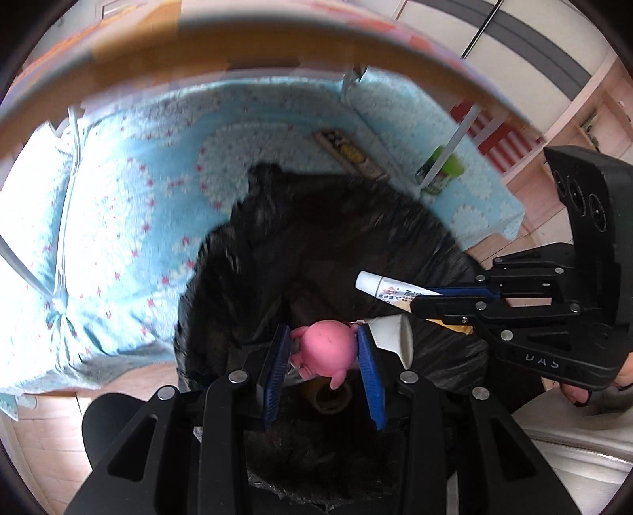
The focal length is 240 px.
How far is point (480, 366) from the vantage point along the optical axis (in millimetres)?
164

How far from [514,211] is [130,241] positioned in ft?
3.15

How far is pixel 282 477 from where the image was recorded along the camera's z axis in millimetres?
104

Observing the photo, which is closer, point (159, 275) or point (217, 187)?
point (159, 275)

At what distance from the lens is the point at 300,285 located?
0.906 feet

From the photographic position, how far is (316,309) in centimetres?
28.5

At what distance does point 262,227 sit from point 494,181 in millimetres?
818

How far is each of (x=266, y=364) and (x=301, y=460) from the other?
11.8 cm

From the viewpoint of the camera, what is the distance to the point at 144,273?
0.788 feet

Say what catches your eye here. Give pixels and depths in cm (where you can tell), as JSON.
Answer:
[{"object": "white paper cup", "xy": [394, 336], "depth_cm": 22.5}, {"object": "cardboard roll", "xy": [332, 397], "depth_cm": 24.1}, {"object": "black bag", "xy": [276, 253]}, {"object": "tube", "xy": [389, 292], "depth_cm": 15.6}, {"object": "small pink pig toy", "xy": [326, 351], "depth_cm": 10.6}]

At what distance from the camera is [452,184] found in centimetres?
49.9

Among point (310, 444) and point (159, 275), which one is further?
point (159, 275)

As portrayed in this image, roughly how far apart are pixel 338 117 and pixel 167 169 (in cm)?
37.1

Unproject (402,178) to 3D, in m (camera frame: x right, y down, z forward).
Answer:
(0.160, -0.188, 0.452)

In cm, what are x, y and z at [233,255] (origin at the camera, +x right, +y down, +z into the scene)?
(-4.9, -0.9, 12.6)

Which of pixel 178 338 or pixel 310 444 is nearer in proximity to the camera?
pixel 178 338

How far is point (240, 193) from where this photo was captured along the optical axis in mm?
311

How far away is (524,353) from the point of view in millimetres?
80
